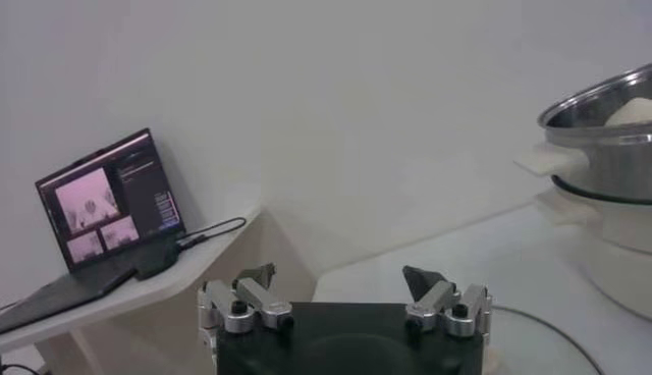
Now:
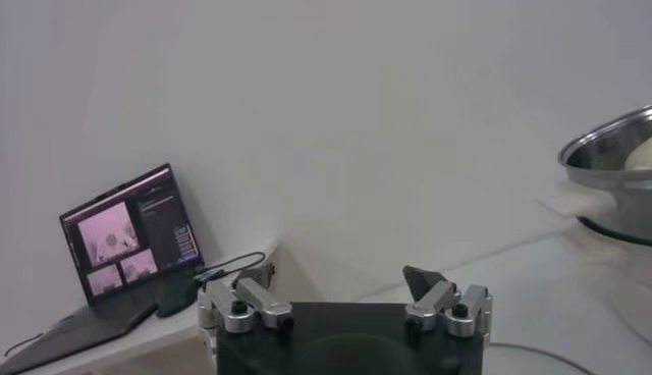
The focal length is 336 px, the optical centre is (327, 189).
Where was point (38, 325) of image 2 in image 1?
[18, 293]
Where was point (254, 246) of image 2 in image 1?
[235, 211]
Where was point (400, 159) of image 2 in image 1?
[385, 127]
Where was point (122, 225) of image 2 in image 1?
[102, 192]
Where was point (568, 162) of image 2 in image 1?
[549, 124]
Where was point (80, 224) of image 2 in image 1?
[58, 191]
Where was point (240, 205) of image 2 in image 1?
[223, 172]
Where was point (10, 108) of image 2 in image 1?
out of view
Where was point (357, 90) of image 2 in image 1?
[341, 54]
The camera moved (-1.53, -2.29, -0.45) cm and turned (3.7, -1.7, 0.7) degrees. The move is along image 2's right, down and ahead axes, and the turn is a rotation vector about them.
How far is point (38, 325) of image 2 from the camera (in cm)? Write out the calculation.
Same point in image 1: (18, 293)
Lens distortion: small
Without the rotation = (18, 293) rotated by (-3.7, 1.7, -0.7) degrees = (31, 318)
Parallax in x = 31 − 38 = -7 px, too small to triangulate
Estimated depth ≈ 93.0 cm
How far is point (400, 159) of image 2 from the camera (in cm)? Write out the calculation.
Same point in image 1: (385, 127)
Lens distortion: small
Without the rotation = (385, 127) rotated by (-3.7, 1.7, -0.7) degrees = (394, 148)
Parallax in y = 148 − 159 = -11 px
Pixels from centre = 148 − 189 = -41 px
Depth = (focal length × move down − pixels from centre × move ahead) ÷ parallax = (336 × (-2.29) − (-41) × (-0.45)) ÷ (-11) = (-769.44 − 18.45) ÷ (-11) = -787.89 ÷ (-11) = 71.6 cm
